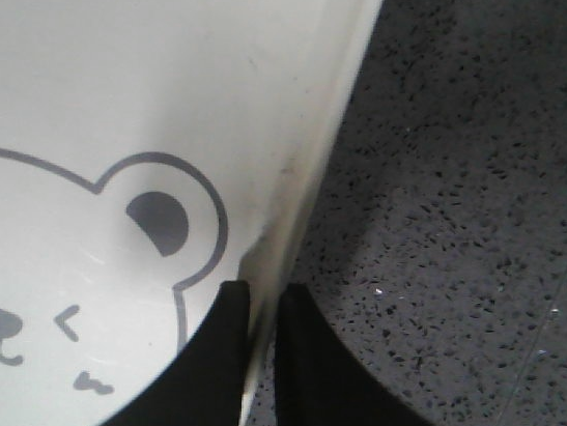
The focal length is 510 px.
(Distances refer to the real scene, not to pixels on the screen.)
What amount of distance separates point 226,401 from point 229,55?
0.10m

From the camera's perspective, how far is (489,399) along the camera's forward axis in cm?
19.1

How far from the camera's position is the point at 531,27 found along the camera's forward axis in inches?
7.08

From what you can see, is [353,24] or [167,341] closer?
[353,24]

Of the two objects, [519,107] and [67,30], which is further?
[519,107]

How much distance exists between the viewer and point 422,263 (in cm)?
19.0

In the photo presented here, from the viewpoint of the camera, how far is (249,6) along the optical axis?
0.12 meters

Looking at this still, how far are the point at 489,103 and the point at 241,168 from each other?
3.95 inches

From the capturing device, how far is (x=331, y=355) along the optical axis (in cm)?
8.8

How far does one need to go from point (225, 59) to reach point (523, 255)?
4.87 inches

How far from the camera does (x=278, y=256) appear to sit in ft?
0.45

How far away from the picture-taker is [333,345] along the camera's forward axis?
0.293 feet

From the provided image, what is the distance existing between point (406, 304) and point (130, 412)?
0.14 m

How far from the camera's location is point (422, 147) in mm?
187

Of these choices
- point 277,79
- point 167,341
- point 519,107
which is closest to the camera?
point 277,79

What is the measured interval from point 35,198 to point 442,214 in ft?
0.44

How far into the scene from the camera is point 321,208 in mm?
191

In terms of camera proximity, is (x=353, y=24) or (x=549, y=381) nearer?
(x=353, y=24)

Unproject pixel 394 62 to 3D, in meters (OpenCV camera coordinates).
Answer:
(0.040, -0.054, 0.184)

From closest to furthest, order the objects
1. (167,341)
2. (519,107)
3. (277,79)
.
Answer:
(277,79)
(167,341)
(519,107)

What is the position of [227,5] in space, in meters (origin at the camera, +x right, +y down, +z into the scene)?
(-0.013, -0.049, 0.119)

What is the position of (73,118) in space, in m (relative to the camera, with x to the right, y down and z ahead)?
(-0.059, -0.026, 0.141)

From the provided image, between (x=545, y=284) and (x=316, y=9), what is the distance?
129 mm
